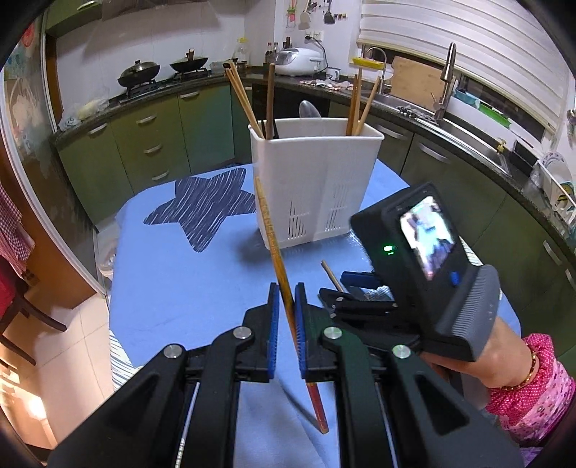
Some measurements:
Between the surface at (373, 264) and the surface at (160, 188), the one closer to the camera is the surface at (373, 264).
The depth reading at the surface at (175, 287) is two hundred fifty-one millimetres.
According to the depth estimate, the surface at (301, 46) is one thousand two hundred fifty-two millimetres from the camera.
